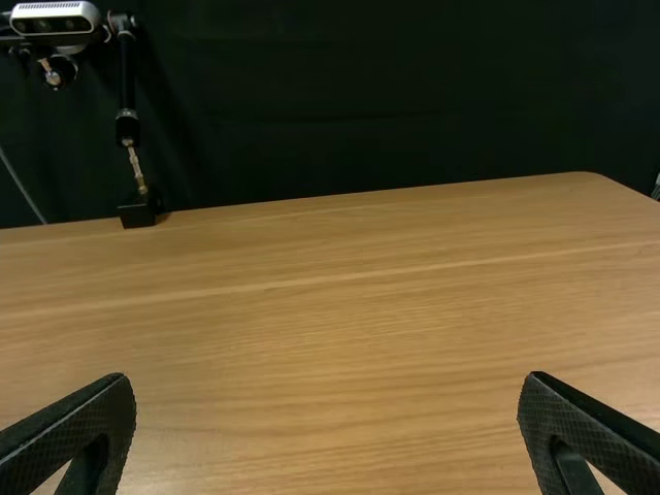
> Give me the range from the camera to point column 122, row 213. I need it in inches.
The depth is 22.5 inches.
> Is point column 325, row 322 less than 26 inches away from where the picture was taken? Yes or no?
Yes.
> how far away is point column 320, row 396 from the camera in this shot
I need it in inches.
Close to 11.4 inches.
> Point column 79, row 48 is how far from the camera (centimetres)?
Its depth is about 45.1 centimetres.
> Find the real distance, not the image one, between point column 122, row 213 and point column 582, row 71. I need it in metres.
0.753 metres
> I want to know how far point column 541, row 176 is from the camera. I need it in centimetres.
It's about 63.0 centimetres away.
